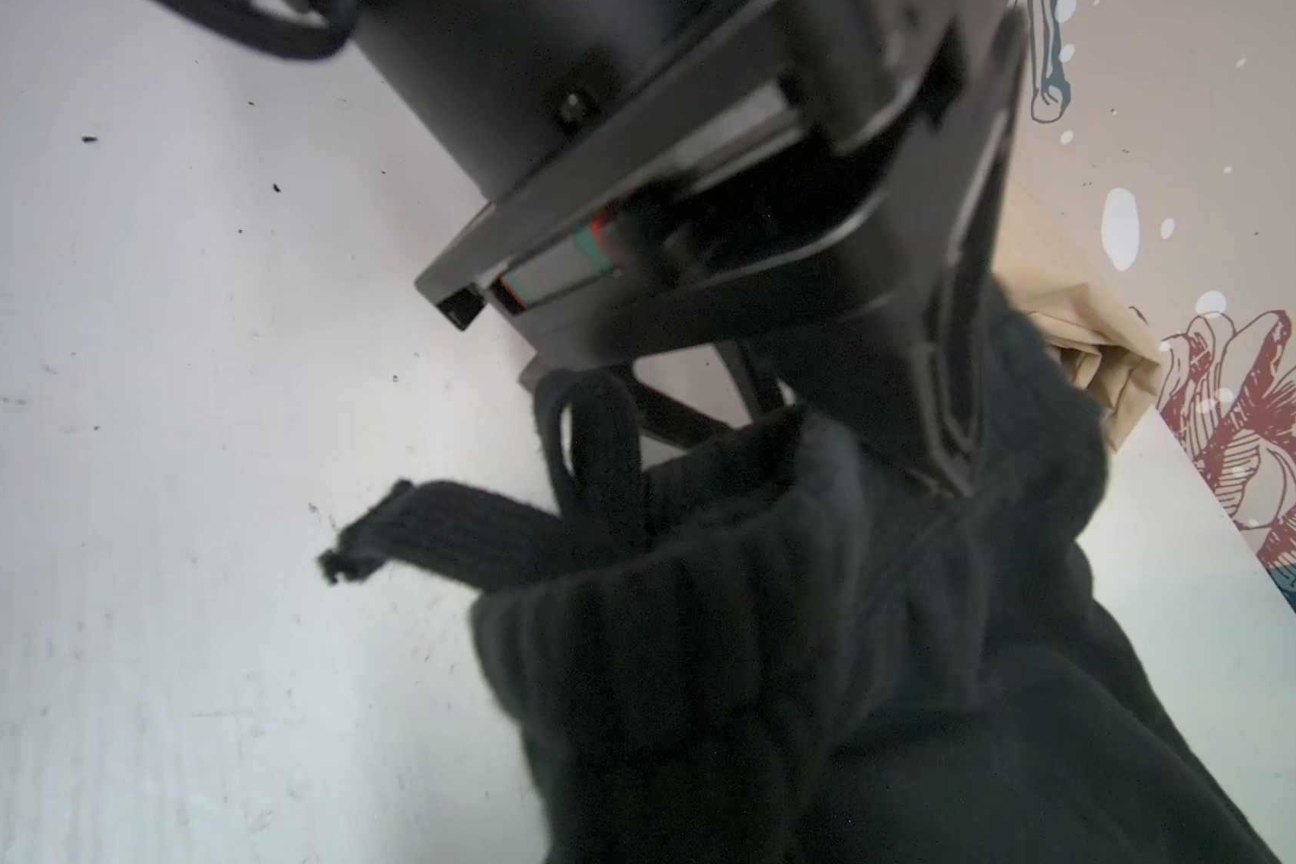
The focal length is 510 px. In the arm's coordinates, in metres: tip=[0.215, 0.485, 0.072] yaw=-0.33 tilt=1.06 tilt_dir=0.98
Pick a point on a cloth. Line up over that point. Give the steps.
Cloth: at (1097, 334)
Spot straight below the gripper: (574, 738)
Gap right in the image ≈ 0.291 m
Gap up in the image ≈ 0.199 m
Image right, in the arm's axes = (cos(yaw), sin(yaw)) = (cos(-0.33), sin(-0.33)) = (0.946, -0.324)
Image up, in the arm's axes = (-sin(yaw), cos(yaw)) = (0.324, 0.946)
Move = gap right × image right + gap up × image up = 0.291 × (0.946, -0.324) + 0.199 × (0.324, 0.946) = (0.340, 0.094) m
Target = tip + move = (0.215, 0.485) + (0.340, 0.094) = (0.555, 0.579) m
Distance to move = √(0.340² + 0.094²) = 0.353 m
Already lined up (within 0.02 m)? 0.353 ≥ 0.02, so no
